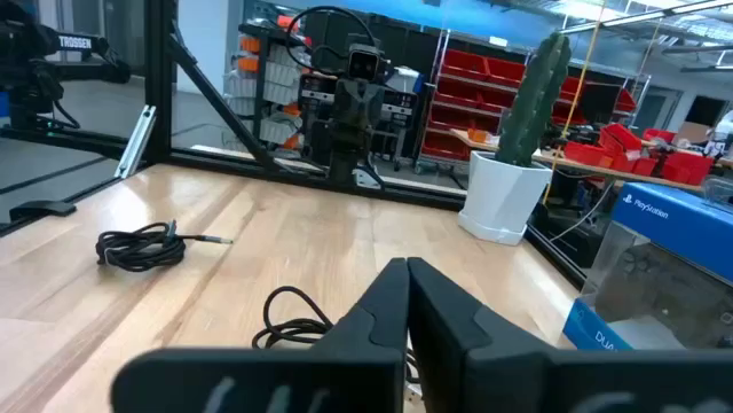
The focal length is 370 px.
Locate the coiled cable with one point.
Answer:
(140,248)

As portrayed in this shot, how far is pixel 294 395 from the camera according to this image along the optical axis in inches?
1.43

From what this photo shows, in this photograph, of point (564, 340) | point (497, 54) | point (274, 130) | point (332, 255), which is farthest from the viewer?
point (497, 54)

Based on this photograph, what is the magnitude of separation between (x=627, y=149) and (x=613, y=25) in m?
3.042

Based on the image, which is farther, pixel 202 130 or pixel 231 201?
pixel 202 130

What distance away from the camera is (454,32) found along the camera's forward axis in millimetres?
4164

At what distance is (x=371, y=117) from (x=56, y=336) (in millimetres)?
435

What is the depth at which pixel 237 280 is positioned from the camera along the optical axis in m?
0.404

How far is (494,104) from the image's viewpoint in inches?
154.82

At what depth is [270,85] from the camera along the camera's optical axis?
253.9cm

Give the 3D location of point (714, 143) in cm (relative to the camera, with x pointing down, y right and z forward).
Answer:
(-46.3, 248.9, 264.1)

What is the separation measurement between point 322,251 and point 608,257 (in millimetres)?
335

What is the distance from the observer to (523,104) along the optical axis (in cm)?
60.0

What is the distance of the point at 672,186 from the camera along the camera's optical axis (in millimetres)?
2455

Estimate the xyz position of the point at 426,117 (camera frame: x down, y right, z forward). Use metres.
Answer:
(-1.002, 0.645, 4.099)

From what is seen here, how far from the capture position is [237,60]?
2.484 m

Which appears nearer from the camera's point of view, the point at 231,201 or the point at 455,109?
the point at 231,201

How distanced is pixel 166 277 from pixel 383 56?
0.438 metres
